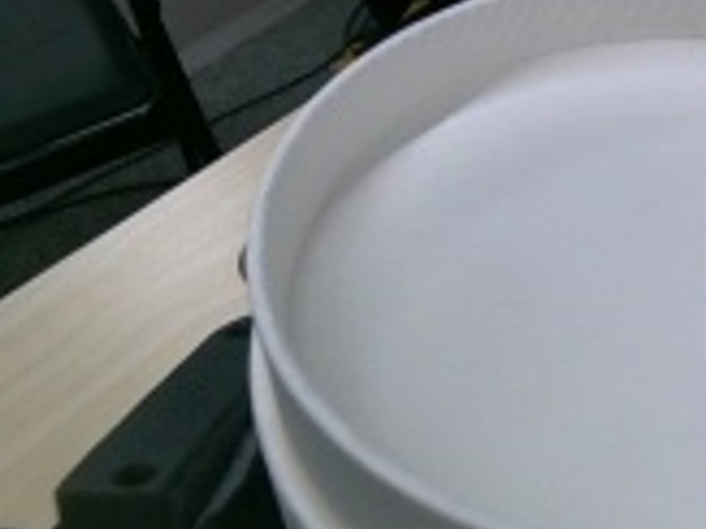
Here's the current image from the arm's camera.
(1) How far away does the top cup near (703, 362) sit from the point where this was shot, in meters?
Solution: 0.068m from the camera.
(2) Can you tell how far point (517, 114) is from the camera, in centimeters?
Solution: Somewhere near 8.9cm.
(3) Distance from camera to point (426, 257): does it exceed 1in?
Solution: yes
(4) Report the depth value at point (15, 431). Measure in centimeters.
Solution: Approximately 40.7cm.
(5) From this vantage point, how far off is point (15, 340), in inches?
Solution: 17.5in, roughly.
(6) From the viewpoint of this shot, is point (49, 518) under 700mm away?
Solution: yes
